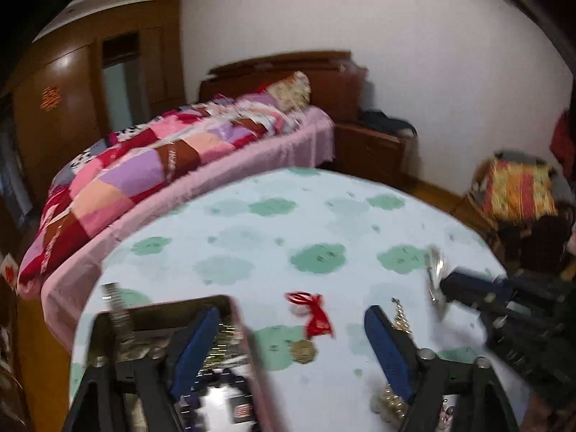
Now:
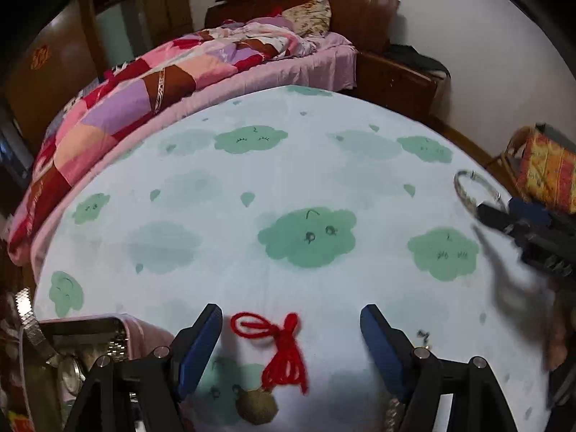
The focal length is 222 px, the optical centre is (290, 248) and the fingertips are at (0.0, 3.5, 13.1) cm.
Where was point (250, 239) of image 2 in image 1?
[285, 262]
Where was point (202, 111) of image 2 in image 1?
[228, 186]
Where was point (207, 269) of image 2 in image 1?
[260, 280]
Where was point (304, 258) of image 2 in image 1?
[319, 269]
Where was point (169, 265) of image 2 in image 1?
[231, 280]
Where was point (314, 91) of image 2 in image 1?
[309, 171]
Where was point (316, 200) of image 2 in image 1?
[320, 240]
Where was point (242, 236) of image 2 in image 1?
[279, 261]
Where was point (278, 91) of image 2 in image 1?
[284, 173]
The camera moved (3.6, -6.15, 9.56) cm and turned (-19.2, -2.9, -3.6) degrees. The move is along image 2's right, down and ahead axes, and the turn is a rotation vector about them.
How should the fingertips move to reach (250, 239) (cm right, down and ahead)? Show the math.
Same point in image 1: (285, 262)
Lens distortion: small
With the camera's turn undone = (285, 262) rotated by (19.2, 2.9, 3.6) degrees = (298, 186)
Shift in y = 186 - 239 = -53 px
Pixels from centre = 186 - 248 = -62 px
Depth = (focal length * move down - pixels from centre * move ahead) / shift = (222 * (-6.15) - (-62) * 9.56) / (-53) = (-1365.3 - (-592.72)) / (-53) = -772.58 / (-53) = 14.6 cm
Right of the camera = (x - centre x) * depth / focal length = (250 - 290) * 14.6 / 222 = -2.6 cm
Down from the camera = (y - centre y) * depth / focal length = (239 - 248) * 14.6 / 222 = -0.6 cm
Offset = (right, down, depth) - fingertips = (-2.6, -0.6, 14.6) - (0.0, 3.5, 13.1) = (-2.6, -4.1, 1.5) cm
Would the fingertips close on that exact spot? no
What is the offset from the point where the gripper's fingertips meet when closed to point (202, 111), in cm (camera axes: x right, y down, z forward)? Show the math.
Same point in image 1: (228, 186)
Lens distortion: too large to triangulate
Depth: about 22.4 cm
Right of the camera: about -11.0 cm
Down from the camera: about -17.2 cm
Offset = (right, down, depth) - fingertips = (-11.0, -17.2, 22.4) - (0.0, 3.5, 13.1) = (-11.0, -20.7, 9.3) cm
Would the fingertips close on that exact spot? no
